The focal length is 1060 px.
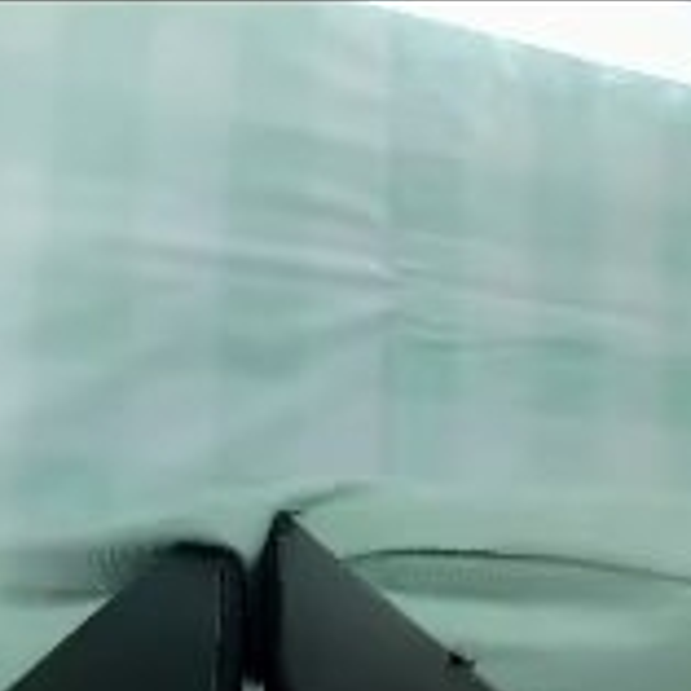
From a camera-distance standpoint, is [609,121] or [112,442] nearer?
[112,442]

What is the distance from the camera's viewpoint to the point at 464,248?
1.679 feet

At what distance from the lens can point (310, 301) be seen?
0.47 meters

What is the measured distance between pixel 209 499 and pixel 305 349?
80 mm

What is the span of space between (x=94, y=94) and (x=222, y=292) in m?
0.10

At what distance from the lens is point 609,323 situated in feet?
1.76

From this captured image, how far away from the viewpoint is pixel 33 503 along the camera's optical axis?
0.40 metres

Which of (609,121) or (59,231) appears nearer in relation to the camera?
(59,231)

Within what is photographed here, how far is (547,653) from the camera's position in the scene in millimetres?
486

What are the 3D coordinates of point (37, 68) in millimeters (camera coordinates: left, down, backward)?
(129, -117, -440)

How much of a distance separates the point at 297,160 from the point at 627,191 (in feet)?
0.60

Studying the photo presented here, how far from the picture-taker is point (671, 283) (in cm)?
55.8

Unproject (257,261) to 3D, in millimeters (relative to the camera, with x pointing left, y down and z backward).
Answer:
(39, -37, -467)

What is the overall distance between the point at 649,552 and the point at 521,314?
5.12 inches

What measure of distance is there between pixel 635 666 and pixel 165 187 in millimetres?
311

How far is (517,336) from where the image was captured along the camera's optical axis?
1.683 feet

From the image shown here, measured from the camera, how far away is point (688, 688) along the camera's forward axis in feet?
1.68

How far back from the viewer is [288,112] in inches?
19.14

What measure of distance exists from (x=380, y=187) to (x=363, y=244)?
0.03m

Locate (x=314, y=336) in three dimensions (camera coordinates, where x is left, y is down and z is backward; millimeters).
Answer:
(14, -4, -470)
